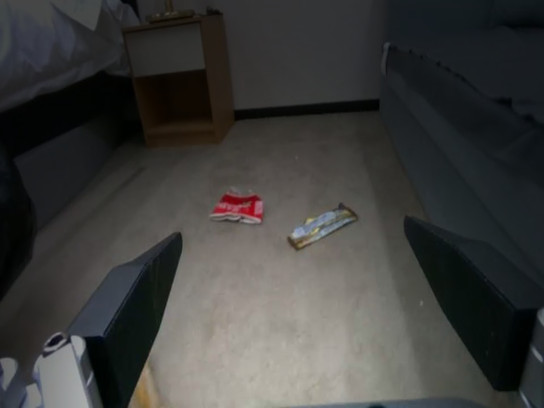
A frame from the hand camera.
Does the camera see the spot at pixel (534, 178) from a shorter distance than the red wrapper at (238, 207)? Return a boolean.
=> True
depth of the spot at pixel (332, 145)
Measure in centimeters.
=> 121.4
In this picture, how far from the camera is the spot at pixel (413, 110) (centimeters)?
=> 77.3
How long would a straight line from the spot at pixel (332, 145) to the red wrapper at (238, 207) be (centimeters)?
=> 54.2
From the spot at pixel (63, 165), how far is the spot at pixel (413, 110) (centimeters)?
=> 121.2
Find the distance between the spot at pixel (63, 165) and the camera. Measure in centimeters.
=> 104.8
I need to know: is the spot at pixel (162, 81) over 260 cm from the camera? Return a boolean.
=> False
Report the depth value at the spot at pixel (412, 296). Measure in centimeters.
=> 57.0
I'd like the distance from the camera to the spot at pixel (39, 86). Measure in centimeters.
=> 91.0
